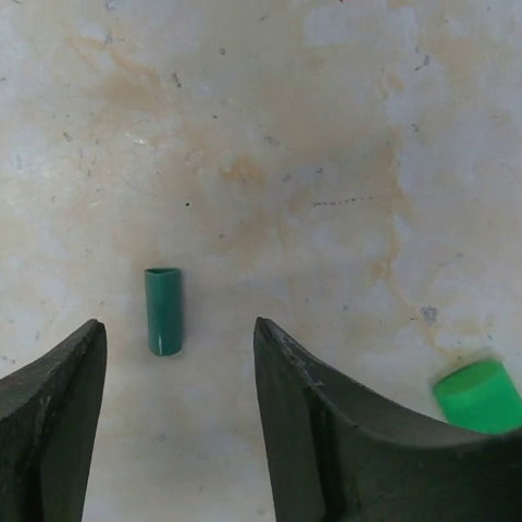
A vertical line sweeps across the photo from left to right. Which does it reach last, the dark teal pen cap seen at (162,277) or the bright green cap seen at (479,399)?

the bright green cap

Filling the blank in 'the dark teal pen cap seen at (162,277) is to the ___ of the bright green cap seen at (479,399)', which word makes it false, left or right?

right

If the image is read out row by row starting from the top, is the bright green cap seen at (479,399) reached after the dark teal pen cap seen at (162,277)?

yes

